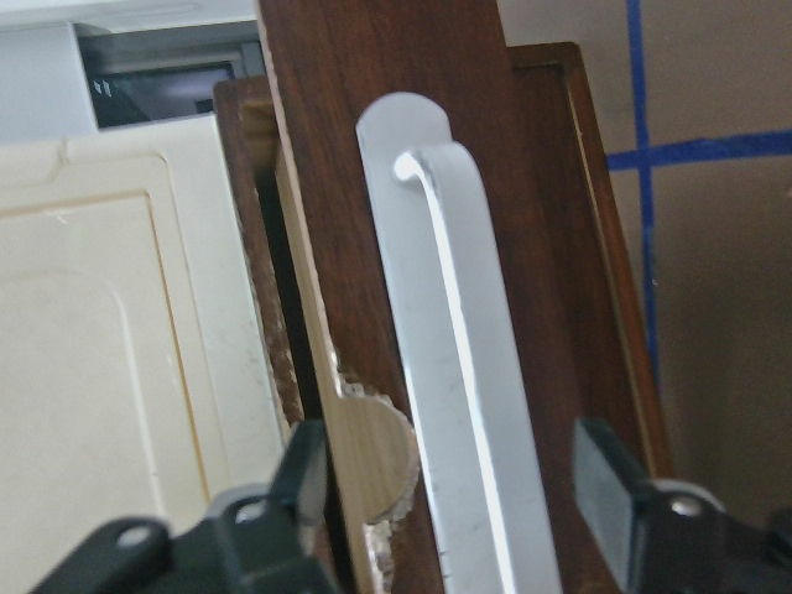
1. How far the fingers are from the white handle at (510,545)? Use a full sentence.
The gap between the jaw tips and the white handle is about 3.2cm.
